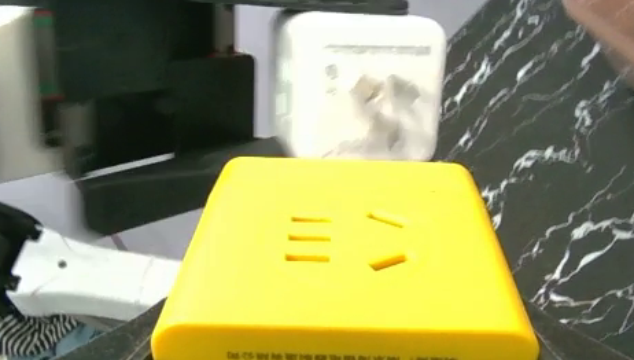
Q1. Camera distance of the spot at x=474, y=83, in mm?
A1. 702 mm from the camera.

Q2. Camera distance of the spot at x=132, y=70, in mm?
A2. 231 mm from the camera.

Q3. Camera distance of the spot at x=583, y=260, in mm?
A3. 486 mm from the camera.

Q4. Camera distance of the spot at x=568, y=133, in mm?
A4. 568 mm from the camera.

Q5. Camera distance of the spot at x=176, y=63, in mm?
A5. 245 mm from the camera.

